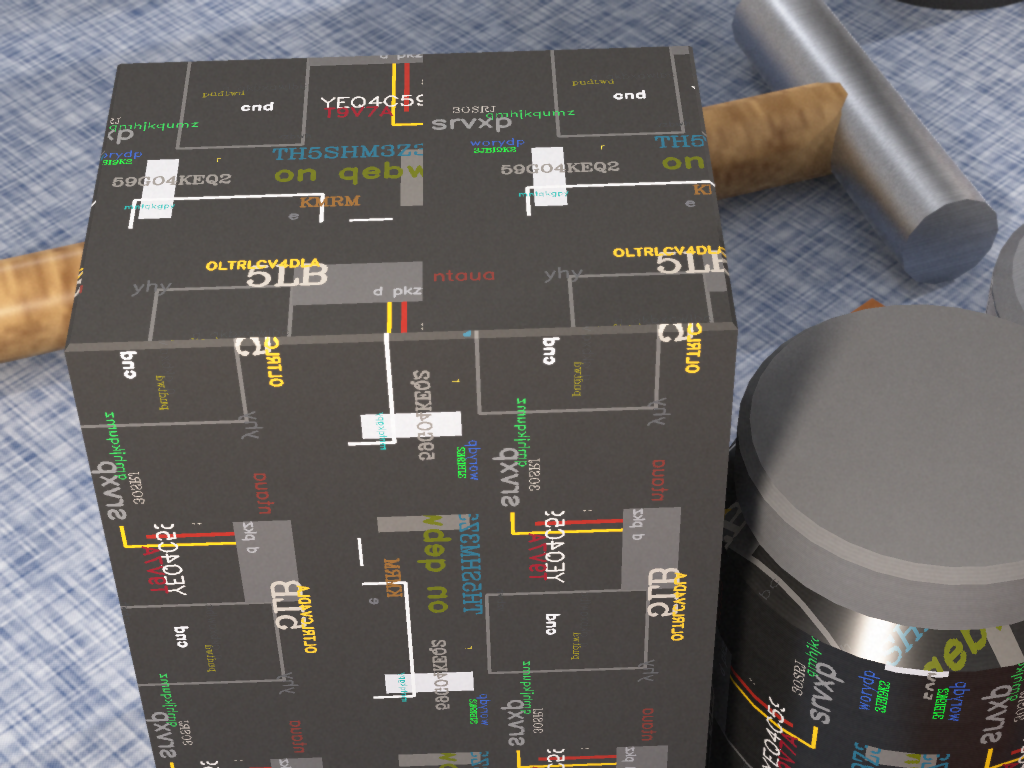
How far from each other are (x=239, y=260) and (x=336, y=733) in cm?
9.1

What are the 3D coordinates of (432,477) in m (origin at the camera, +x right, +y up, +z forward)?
(-0.012, -0.014, 0.313)

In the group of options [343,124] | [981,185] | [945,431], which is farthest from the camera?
[981,185]

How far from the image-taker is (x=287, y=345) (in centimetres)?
29.4

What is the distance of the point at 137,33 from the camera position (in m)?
0.63

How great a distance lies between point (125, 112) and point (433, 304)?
0.226 feet

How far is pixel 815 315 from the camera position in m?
0.53

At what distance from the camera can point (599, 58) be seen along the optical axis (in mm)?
343

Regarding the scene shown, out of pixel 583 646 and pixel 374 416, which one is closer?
pixel 374 416

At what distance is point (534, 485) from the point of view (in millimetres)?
315

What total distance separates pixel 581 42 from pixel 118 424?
0.35 meters

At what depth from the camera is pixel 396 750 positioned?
35.9 centimetres

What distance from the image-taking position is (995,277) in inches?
19.50

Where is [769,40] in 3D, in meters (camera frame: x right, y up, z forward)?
(0.072, 0.096, 0.588)

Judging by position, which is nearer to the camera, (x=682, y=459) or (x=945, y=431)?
(x=682, y=459)

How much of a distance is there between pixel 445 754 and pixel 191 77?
0.12 metres

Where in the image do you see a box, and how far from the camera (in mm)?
(411, 406), 303 mm

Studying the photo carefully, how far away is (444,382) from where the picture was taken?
30.0 cm
